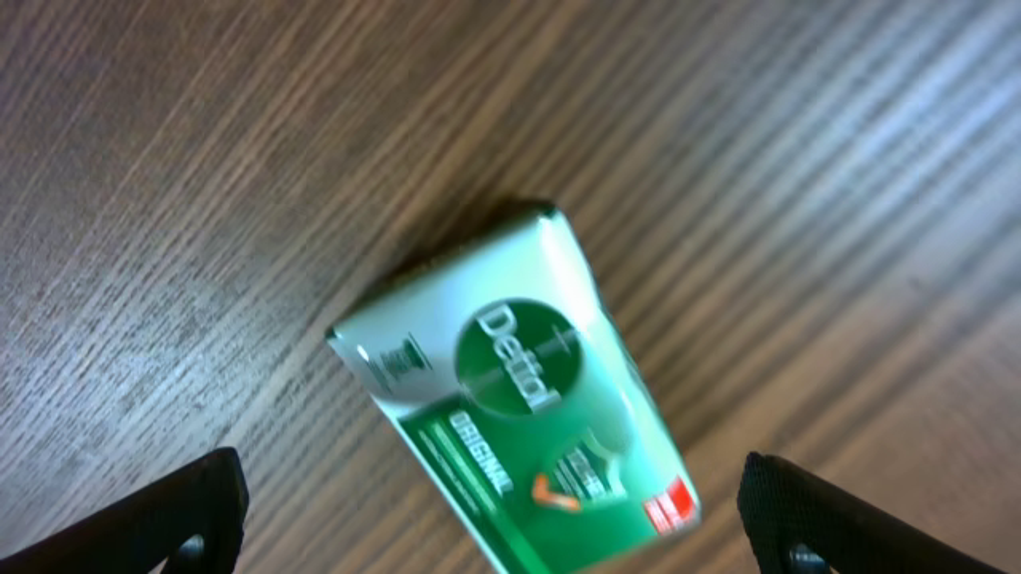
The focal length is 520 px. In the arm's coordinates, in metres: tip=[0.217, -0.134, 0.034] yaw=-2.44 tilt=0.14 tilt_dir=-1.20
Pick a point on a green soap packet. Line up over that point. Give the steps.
Green soap packet: pixel (484, 351)
Spot straight below the gripper: (501, 412)
Error right in the picture ≈ -0.003 m
Error up in the picture ≈ 0.015 m
Picture right, in the arm's axes = (cos(yaw), sin(yaw)) = (cos(-2.44), sin(-2.44)) = (-0.764, -0.645)
Picture up, in the arm's axes = (-sin(yaw), cos(yaw)) = (0.645, -0.764)
Move = error right × picture right + error up × picture up = -0.003 × (-0.764, -0.645) + 0.015 × (0.645, -0.764) = (0.012, -0.010) m
Target = tip + move = (0.217, -0.134) + (0.012, -0.010) = (0.229, -0.144) m
Distance to move = √(0.012² + (-0.010)²) = 0.016 m
Lined up to begin with (within 0.02 m)? 0.016 < 0.02, so yes
